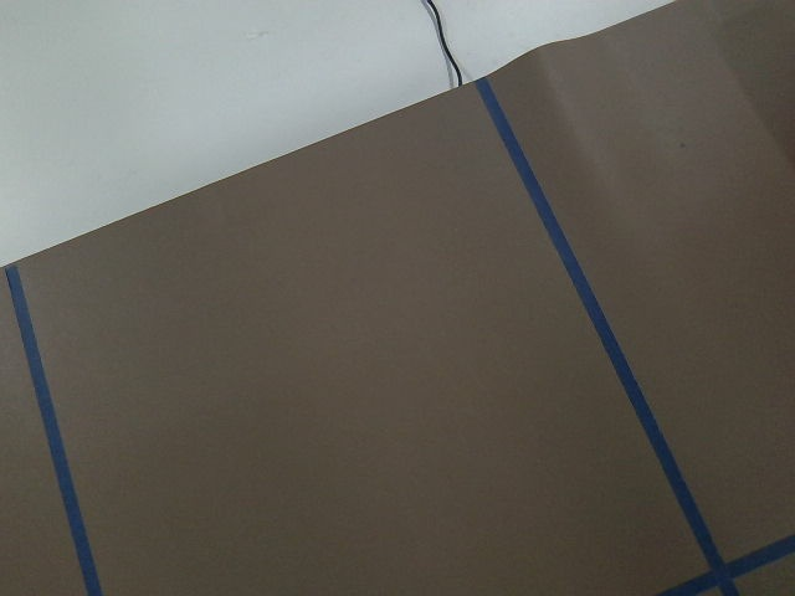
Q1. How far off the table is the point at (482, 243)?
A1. 0.00 m

